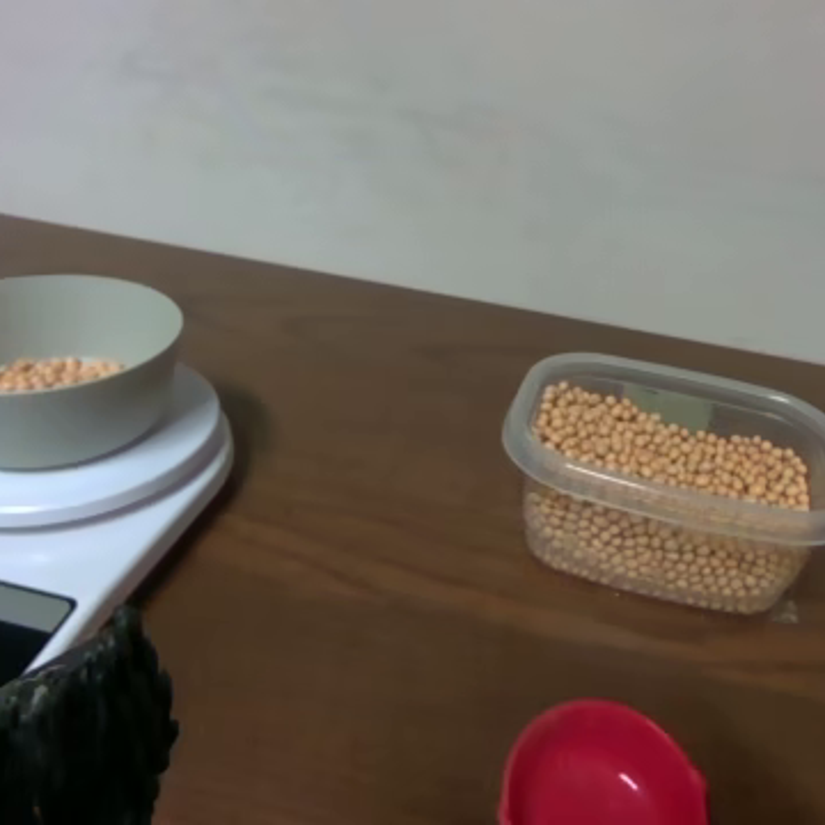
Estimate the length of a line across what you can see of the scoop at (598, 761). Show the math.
Actual size ≈ 5.8 cm
Edges: (507, 761), (688, 761)
Apparent size = 688 - 507 = 181 px
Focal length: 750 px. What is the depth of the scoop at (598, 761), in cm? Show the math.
Depth = focal length * actual size / apparent size = 750 * 5.8 / 181 = 24.0 cm
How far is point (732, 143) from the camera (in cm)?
54.0
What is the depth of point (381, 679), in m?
0.29
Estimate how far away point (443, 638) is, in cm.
31.5
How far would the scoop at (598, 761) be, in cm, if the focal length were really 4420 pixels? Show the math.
Depth = focal length * actual size / apparent size = 4420 * 5.8 / 181 = 141.6 cm
